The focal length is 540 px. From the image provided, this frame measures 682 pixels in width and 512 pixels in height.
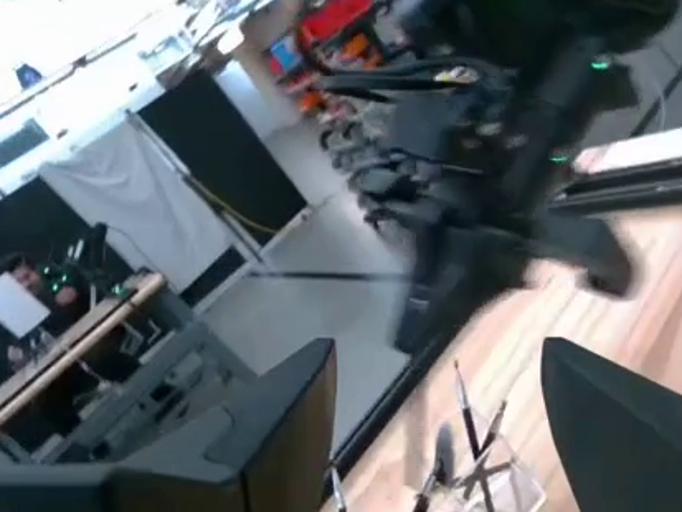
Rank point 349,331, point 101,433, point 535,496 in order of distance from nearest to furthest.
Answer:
point 535,496
point 101,433
point 349,331

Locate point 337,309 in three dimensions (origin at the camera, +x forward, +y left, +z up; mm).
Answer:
(3194, 12, -319)

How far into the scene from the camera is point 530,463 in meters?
0.43

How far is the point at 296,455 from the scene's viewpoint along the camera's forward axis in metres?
0.08

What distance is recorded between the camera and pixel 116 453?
2.87 m

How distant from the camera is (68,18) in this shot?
14.054 ft

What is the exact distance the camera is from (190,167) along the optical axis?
4.78m

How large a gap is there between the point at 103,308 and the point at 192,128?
8.193ft

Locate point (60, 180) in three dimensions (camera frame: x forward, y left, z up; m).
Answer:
(4.288, 2.116, 0.568)

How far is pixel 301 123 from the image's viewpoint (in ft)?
16.79

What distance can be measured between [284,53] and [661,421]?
11.394ft

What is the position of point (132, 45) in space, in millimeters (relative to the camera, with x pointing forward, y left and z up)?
(4506, 1654, 1689)

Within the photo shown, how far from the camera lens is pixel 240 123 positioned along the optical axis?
16.384 feet

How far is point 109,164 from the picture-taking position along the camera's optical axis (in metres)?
4.47

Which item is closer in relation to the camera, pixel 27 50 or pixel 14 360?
pixel 14 360

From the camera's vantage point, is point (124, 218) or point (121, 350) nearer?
point (121, 350)

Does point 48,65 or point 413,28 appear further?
point 48,65

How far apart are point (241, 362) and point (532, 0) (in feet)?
9.23

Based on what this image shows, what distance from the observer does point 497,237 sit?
267 mm

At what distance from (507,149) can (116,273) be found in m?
3.09

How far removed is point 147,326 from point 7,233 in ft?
6.67

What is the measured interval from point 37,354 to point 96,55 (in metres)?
2.74

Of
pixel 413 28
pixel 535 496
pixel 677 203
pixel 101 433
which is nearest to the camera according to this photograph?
pixel 413 28
